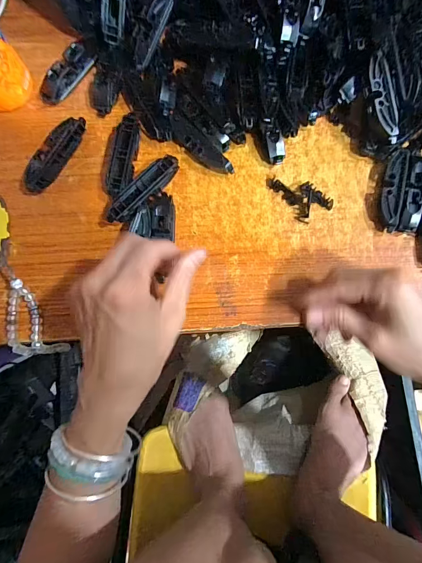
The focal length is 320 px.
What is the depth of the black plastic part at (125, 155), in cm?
30.7
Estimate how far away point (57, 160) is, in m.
0.301
